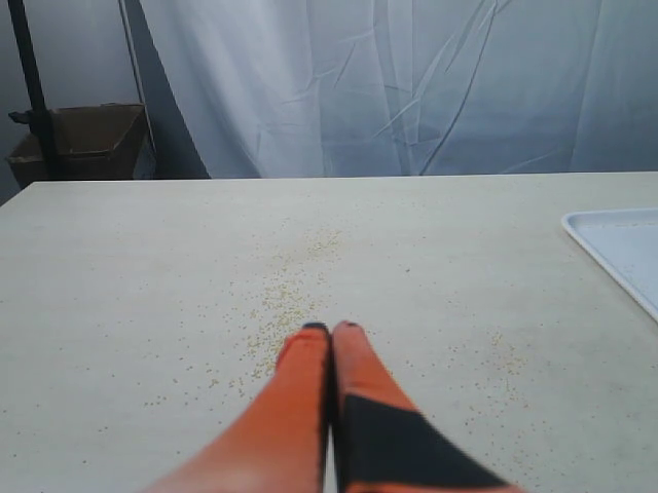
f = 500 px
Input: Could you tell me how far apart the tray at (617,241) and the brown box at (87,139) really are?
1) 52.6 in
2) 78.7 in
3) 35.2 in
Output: 3
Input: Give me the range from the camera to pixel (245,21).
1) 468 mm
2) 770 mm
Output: 2
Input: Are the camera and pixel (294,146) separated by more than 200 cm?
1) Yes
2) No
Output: 2
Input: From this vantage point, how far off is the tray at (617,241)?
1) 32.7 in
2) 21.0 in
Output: 2
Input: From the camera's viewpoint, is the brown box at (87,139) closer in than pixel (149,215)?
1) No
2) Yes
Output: 1
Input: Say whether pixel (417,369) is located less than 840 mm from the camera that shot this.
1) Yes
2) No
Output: 1
